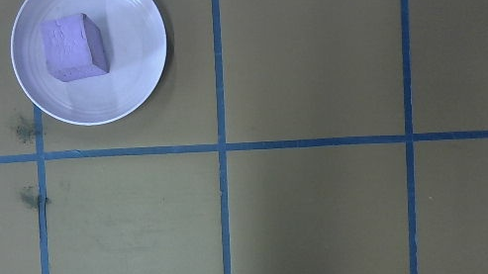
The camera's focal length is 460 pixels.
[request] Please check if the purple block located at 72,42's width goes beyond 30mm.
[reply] yes
